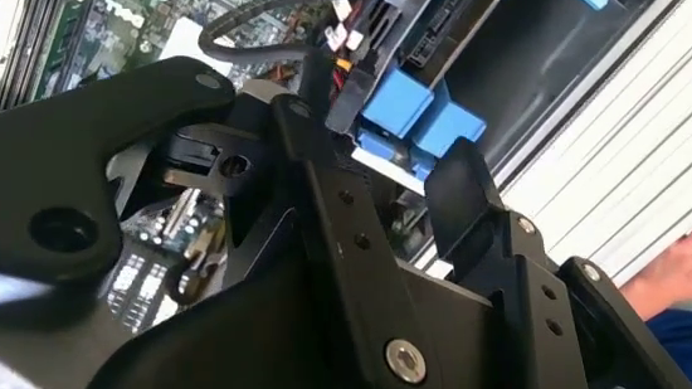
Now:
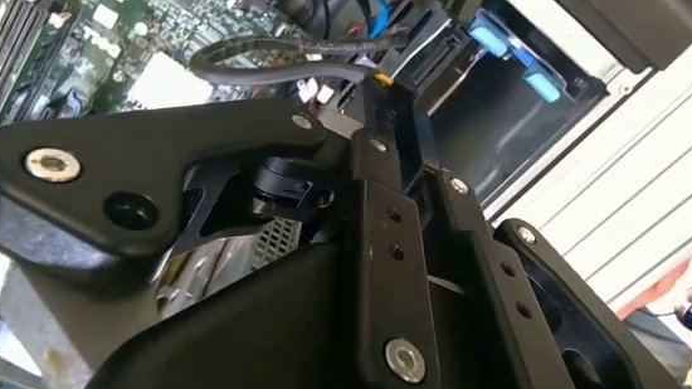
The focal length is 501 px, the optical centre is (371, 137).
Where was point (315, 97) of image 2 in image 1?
[344, 44]
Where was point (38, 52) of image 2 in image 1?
[64, 28]
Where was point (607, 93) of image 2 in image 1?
out of view
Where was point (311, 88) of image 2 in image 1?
[340, 35]
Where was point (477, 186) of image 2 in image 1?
[524, 112]
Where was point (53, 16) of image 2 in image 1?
out of view
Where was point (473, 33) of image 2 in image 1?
out of view
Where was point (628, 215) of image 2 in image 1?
[677, 144]
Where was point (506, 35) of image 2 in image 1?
out of view
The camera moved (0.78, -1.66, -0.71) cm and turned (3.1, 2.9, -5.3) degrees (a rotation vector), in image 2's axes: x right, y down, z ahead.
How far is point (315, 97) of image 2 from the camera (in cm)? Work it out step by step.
Same point in image 1: (344, 44)
Lens distortion: small
Corrected for the turn = (344, 44) rotated by (-3.1, -2.9, 5.3) degrees = (326, 68)
Parallax in y = 68 - 97 = -29 px
Pixels from centre = 68 - 137 = -69 px
Depth = (focal length * move down - pixels from centre * move ahead) / parallax = (501 * (-1.66) - (-69) * (-0.71)) / (-29) = (-831.66 - 48.99) / (-29) = -880.65 / (-29) = 30.4 cm
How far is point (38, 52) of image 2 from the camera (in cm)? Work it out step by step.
Same point in image 1: (64, 28)
Lens distortion: small
Corrected for the turn = (64, 28) rotated by (-3.1, -2.9, 5.3) degrees = (43, 23)
Parallax in y = 23 - 52 = -29 px
Pixels from centre = 23 - 137 = -114 px
Depth = (focal length * move down - pixels from centre * move ahead) / parallax = (501 * (-1.66) - (-114) * (-0.71)) / (-29) = (-831.66 - 80.94) / (-29) = -912.6 / (-29) = 31.5 cm
